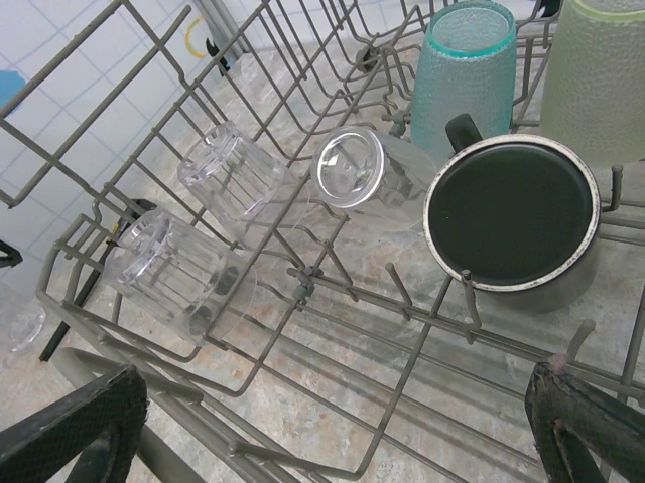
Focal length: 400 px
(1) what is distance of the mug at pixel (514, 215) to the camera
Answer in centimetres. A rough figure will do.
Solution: about 19 centimetres
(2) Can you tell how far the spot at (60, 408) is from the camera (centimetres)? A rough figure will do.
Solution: about 7 centimetres
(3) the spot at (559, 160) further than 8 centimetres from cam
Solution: yes
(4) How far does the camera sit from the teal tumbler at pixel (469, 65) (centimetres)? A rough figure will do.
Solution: about 24 centimetres
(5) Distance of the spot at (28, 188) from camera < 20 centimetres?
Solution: no
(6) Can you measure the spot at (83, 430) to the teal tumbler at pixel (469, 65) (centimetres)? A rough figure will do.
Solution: about 26 centimetres
